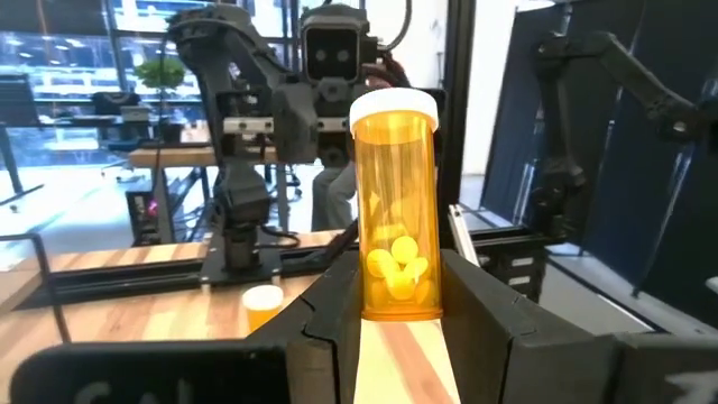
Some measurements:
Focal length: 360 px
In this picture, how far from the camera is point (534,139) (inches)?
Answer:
Somewhere near 112.4 in.
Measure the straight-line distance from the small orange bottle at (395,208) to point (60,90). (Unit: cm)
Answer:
approx 440.5 cm
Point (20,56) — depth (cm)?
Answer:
It's 316.6 cm away.
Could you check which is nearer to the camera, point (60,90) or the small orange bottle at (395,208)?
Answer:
The nearer one is the small orange bottle at (395,208).
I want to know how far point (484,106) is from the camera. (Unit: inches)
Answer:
It's about 137.6 in away.
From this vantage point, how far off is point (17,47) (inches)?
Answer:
124.0 in.
